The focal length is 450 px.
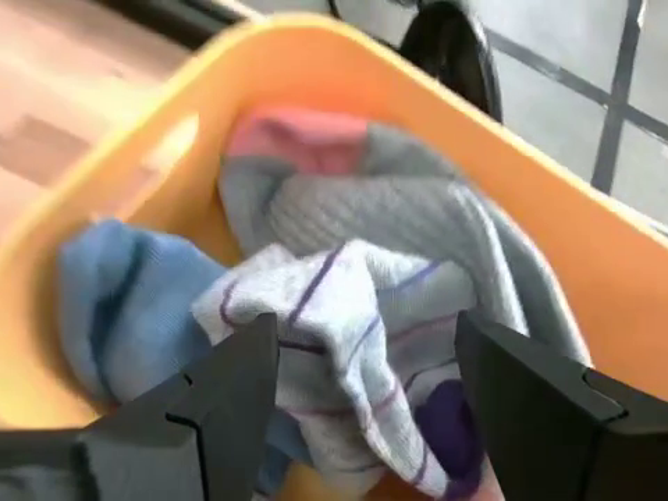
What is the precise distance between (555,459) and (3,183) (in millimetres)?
211

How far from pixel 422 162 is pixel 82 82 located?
6.29 inches

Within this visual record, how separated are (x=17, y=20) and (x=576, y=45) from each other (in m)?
1.79

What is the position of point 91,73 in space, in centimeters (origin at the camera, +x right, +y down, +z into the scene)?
(-11.2, -8.2, 20.7)

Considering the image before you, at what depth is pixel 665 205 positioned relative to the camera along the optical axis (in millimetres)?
1421

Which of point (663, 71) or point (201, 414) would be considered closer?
point (201, 414)

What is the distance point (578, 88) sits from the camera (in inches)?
58.76

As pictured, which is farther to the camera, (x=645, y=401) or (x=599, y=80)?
(x=599, y=80)

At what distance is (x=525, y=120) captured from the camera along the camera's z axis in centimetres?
137.8

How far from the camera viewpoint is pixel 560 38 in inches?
61.34

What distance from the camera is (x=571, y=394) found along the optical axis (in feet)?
0.21

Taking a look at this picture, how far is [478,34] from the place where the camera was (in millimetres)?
215

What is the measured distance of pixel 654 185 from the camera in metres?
1.44

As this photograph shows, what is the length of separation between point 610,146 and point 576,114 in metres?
0.15

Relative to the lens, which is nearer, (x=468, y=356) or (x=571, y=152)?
(x=468, y=356)

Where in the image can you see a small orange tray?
[337, 54]

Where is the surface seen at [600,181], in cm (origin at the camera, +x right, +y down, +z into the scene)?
(81.3, -21.0, 137.4)

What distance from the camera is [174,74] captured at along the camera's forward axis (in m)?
0.22
